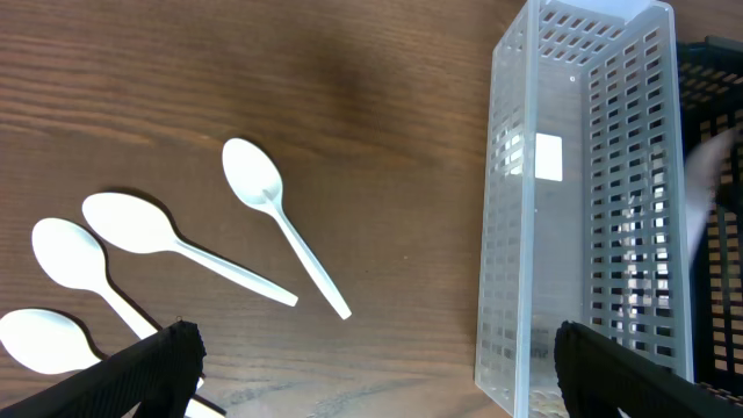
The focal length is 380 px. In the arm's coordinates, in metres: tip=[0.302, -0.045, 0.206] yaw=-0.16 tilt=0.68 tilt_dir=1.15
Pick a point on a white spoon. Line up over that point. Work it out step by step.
White spoon: pixel (253, 178)
Going straight down, the gripper lands at: (317, 303)
Gap right in the image: about -0.055 m
Gap up in the image: about 0.098 m
Image right, in the arm's axes = (cos(yaw), sin(yaw)) = (cos(-0.16), sin(-0.16)) = (0.987, -0.159)
Image up, in the arm's axes = (-sin(yaw), cos(yaw)) = (0.159, 0.987)
Move = gap right * image right + gap up * image up = -0.055 * (0.987, -0.159) + 0.098 * (0.159, 0.987) = (-0.039, 0.105) m
Goal = tip + move = (0.302, -0.045) + (-0.039, 0.105) = (0.263, 0.060) m
Distance to move = sqrt((-0.039)^2 + 0.105^2) = 0.112 m
Lined up before the move (within 0.02 m)? 0.112 >= 0.02, so no
